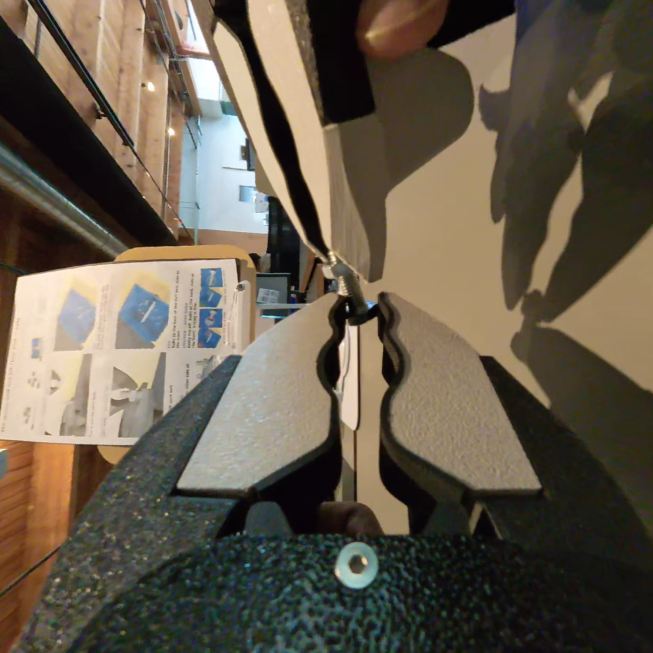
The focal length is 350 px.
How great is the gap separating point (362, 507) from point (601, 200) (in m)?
0.13

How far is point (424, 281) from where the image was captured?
249 millimetres

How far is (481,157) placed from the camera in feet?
0.58

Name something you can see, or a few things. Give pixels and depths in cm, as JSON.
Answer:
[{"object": "silver bolt", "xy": [349, 291], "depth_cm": 13.0}]

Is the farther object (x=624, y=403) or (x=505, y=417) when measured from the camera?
(x=624, y=403)

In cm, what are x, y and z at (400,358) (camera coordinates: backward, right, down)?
(-9.4, 2.1, 0.9)

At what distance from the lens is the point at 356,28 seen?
0.252ft

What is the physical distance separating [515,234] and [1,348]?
4.06m

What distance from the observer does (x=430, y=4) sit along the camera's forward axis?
7.4cm

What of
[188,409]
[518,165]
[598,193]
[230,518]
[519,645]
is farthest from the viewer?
[518,165]

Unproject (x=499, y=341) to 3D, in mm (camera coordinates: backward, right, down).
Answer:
(-159, 83, 7)

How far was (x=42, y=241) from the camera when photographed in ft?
13.37

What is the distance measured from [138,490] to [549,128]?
0.17m

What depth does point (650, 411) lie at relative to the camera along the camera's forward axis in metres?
0.09

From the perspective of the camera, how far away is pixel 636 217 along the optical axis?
0.309 ft

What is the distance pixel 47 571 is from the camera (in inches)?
154.17

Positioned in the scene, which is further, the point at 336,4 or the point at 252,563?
the point at 336,4

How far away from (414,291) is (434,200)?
0.222ft
